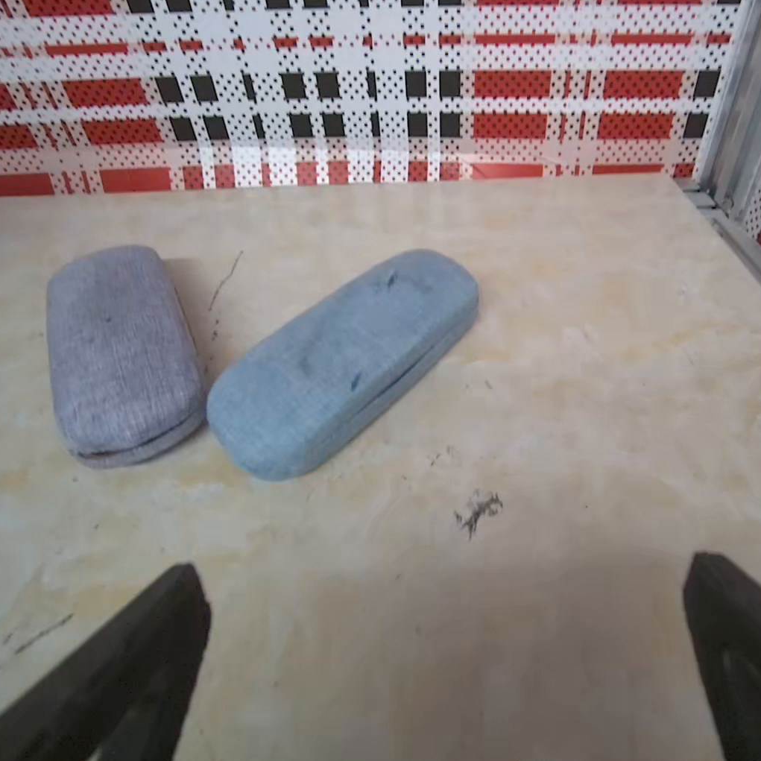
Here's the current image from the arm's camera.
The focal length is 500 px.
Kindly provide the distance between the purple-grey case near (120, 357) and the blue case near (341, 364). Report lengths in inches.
~4.2 in
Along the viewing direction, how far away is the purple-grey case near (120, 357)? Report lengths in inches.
~9.4 in
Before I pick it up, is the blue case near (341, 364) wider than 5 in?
No
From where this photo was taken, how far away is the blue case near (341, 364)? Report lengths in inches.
~9.6 in
